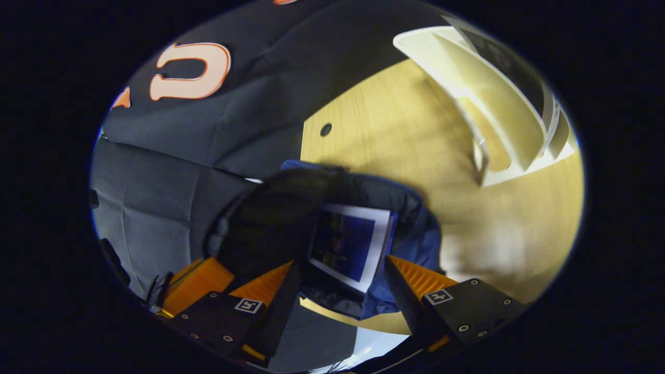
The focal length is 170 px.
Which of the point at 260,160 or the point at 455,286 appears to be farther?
the point at 260,160

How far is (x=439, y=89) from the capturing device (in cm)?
25.3

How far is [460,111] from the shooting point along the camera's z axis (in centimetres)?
22.2

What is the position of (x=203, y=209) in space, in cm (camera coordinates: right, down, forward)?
(-63.7, 10.2, 63.1)

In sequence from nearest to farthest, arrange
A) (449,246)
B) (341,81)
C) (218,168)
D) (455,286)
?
(455,286) < (449,246) < (341,81) < (218,168)

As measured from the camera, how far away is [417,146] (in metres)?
0.291

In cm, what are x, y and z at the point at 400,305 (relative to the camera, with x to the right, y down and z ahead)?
(4.9, 9.4, 8.6)

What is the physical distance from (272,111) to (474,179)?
566mm

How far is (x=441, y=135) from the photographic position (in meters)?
0.257

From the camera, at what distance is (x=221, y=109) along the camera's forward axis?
36.7cm

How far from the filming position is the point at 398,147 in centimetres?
32.1

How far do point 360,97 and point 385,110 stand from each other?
12.4 centimetres

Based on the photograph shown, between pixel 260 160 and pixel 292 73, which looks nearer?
pixel 292 73

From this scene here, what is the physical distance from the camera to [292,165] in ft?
1.195

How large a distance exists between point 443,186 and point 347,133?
299 millimetres

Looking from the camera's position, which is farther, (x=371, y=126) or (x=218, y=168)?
(x=218, y=168)

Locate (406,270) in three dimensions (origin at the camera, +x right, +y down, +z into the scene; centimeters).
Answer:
(5.9, 7.3, 11.1)

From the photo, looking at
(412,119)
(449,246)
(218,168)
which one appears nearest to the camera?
(449,246)

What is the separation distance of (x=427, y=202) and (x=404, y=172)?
3.23 inches

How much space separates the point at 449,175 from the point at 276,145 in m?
0.562

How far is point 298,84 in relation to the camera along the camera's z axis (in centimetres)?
38.1

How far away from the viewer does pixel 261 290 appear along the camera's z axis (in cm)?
8.7

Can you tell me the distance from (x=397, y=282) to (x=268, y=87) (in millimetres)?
536
